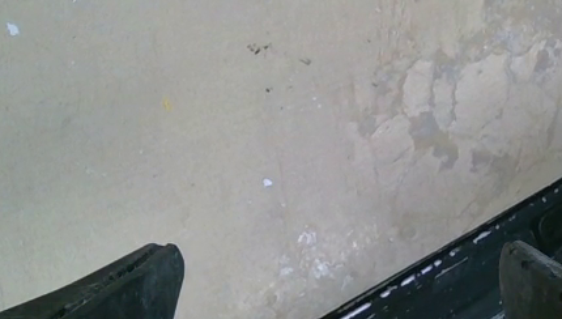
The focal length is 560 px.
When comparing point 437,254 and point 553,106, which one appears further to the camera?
point 553,106

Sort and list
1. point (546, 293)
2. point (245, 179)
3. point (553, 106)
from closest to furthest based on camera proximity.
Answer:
1. point (546, 293)
2. point (245, 179)
3. point (553, 106)

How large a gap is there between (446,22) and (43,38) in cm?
26.5

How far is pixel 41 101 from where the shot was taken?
33.1 cm

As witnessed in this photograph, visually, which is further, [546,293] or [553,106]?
[553,106]

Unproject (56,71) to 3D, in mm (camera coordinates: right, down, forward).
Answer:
(-122, -49, 333)

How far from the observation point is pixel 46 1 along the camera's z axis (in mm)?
332

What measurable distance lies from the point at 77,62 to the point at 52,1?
35 millimetres

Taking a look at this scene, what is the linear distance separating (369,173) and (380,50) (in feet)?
0.28

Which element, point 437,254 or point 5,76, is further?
point 437,254

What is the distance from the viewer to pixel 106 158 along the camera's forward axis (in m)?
0.34

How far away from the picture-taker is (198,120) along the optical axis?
0.35m

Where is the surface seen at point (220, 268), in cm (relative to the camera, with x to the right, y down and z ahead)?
(-3.6, 6.7, 35.6)

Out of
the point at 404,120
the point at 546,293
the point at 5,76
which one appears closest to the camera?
the point at 546,293

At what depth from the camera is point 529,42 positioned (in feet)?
1.41

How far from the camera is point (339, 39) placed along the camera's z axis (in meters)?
0.38

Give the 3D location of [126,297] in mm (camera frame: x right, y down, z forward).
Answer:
(-31, 28, 119)

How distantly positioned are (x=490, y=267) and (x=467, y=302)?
3.3cm

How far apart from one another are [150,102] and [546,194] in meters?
0.31

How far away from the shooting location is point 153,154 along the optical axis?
1.137 ft

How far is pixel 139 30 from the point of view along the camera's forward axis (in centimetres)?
34.6

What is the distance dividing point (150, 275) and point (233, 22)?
255 mm

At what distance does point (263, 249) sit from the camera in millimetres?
364
